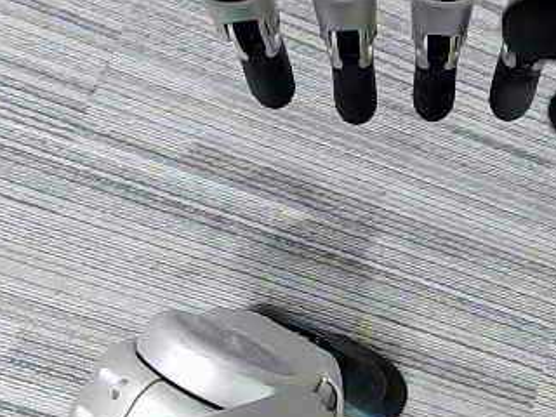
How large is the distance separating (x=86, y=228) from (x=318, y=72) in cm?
27.8

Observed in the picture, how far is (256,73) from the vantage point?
0.17 m

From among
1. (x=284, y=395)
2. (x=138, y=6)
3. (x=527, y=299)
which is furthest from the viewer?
(x=138, y=6)

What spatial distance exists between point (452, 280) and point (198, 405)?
1.195 feet

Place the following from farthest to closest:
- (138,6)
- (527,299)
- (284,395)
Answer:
(138,6) > (527,299) > (284,395)

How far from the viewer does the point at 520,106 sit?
173 mm

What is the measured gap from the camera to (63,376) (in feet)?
1.81

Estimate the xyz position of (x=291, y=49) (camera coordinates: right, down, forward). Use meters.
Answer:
(0.016, -0.168, 0.589)

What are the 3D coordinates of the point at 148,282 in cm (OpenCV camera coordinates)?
(-12.1, 7.2, 55.8)

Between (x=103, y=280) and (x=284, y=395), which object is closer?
(x=284, y=395)

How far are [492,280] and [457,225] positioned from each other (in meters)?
0.07

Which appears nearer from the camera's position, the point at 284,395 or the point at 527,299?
the point at 284,395

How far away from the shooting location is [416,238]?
55.3 cm

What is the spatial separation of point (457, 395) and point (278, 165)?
29.9 cm

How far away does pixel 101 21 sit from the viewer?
59.6cm

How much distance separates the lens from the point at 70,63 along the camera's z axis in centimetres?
59.1

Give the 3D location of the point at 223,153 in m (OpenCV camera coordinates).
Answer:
(-0.053, -0.055, 0.574)

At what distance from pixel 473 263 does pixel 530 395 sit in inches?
5.89

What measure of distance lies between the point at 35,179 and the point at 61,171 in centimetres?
2.4

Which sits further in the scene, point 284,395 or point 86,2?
point 86,2

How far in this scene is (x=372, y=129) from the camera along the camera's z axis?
1.881 ft

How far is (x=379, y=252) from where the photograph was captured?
0.55 meters

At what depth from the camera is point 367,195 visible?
56.2 cm
